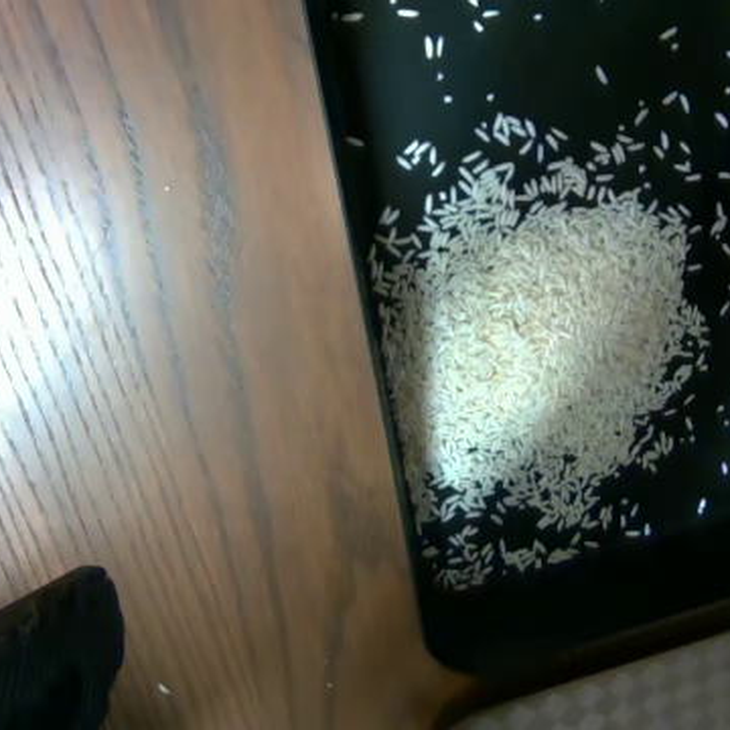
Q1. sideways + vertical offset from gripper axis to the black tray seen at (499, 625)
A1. right by 0.031 meters and down by 0.150 meters

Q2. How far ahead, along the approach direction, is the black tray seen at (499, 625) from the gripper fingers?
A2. roughly 0.133 meters

